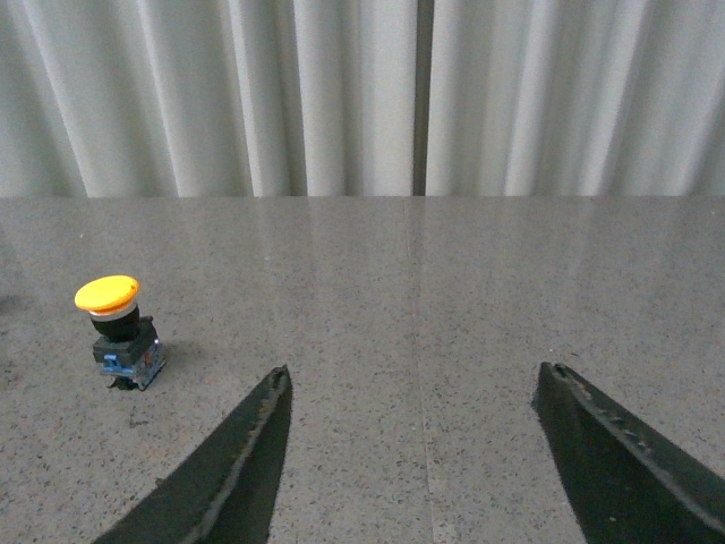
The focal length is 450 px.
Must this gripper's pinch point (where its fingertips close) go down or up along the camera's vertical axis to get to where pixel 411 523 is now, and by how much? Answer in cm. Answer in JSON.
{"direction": "down", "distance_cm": 11.0}

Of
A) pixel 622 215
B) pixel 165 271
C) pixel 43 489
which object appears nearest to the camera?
pixel 43 489

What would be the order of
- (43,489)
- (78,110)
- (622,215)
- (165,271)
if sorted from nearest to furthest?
(43,489) → (165,271) → (622,215) → (78,110)

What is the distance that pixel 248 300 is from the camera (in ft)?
1.399

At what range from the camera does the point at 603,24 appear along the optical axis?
56.7cm

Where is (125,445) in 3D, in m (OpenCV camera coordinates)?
(-0.152, 0.108, 0.286)

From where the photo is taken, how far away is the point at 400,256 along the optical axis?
499 millimetres

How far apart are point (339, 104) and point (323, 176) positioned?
0.103 metres

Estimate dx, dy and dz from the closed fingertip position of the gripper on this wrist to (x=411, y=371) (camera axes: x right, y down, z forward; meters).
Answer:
(0.029, 0.049, 0.242)

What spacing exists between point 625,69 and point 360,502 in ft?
2.003

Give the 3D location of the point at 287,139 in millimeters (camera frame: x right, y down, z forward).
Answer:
(-113, -205, 673)

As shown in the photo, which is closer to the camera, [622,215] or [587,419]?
[587,419]

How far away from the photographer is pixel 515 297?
42.5 cm

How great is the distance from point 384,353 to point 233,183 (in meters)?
0.476

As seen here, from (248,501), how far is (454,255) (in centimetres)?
44.6

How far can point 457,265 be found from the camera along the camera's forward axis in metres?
0.479

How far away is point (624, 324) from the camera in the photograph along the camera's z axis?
387mm

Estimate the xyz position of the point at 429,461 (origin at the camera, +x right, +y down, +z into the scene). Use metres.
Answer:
(0.041, 0.112, 0.274)

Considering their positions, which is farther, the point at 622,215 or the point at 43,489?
the point at 622,215

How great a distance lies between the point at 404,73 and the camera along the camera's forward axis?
58.7cm

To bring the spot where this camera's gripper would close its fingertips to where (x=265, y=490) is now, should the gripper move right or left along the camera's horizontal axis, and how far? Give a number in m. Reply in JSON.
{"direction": "left", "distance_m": 0.026}

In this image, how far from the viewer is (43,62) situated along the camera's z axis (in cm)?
61.3

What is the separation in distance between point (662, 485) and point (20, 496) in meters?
0.322

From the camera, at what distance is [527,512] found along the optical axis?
0.244m

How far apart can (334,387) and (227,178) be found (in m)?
0.491

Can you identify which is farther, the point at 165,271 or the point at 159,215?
the point at 159,215

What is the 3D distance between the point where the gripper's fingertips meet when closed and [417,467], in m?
0.194
